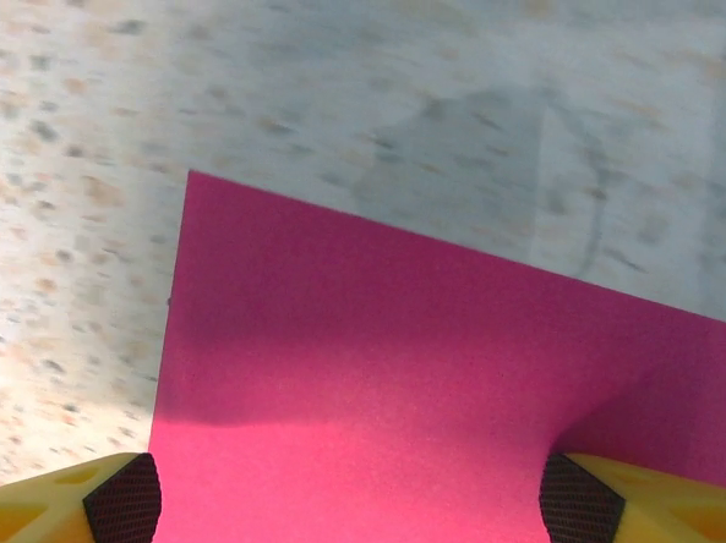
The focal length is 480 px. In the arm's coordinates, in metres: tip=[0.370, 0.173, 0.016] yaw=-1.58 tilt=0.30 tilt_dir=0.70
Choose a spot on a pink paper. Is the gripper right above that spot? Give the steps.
Pink paper: at (372, 384)
Where the gripper would land: (356, 458)
Offset right in the picture ≈ 0.003 m
Offset up in the picture ≈ 0.016 m
Picture right, in the arm's axes = (cos(yaw), sin(yaw)) = (cos(-1.58), sin(-1.58)) = (-0.009, -1.000)
Picture up, in the arm's axes = (-sin(yaw), cos(yaw)) = (1.000, -0.009)
Move = offset right * picture right + offset up * picture up = 0.003 * (-0.009, -1.000) + 0.016 * (1.000, -0.009) = (0.016, -0.003) m
Target = tip + move = (0.370, 0.173) + (0.016, -0.003) = (0.386, 0.170) m
Distance to move = sqrt(0.016^2 + (-0.003)^2) = 0.016 m
Lined up (within 0.02 m)? 0.016 < 0.02, so yes
